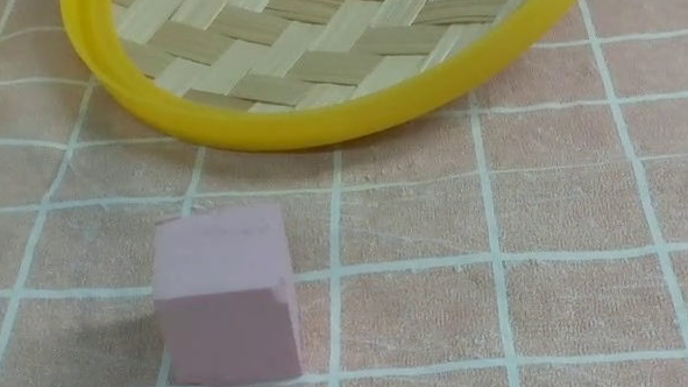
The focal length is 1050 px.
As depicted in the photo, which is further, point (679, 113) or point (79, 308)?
point (679, 113)

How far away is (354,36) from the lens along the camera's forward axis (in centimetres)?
39.1

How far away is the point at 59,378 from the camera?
0.295 m

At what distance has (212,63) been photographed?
405 millimetres

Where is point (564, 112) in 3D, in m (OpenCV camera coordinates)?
(0.076, -0.028, 0.365)

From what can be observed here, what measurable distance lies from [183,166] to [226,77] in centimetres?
4.6

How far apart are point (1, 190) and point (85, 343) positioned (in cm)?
8.7

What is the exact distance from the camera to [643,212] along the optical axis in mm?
322

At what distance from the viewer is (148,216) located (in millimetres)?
346

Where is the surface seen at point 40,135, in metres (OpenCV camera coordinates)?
(-0.111, -0.021, 0.391)

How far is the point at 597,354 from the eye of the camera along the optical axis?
11.01 inches

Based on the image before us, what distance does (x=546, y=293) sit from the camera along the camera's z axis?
29.9 cm

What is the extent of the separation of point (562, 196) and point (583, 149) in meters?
0.025

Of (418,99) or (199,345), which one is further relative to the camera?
(418,99)

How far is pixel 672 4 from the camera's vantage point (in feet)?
1.358

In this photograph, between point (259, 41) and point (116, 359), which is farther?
point (259, 41)

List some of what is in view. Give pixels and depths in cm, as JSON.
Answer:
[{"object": "pink cube", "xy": [228, 293], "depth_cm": 26.4}]
